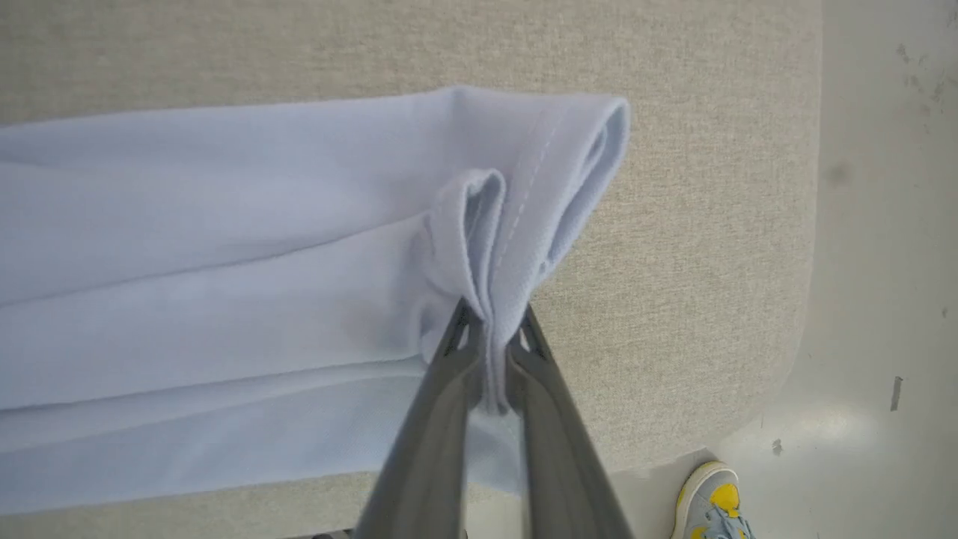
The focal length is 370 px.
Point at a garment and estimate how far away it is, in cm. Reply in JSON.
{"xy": [224, 261], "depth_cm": 11.9}
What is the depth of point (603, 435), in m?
0.182
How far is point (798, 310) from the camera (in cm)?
20.0
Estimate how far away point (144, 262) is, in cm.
11.3
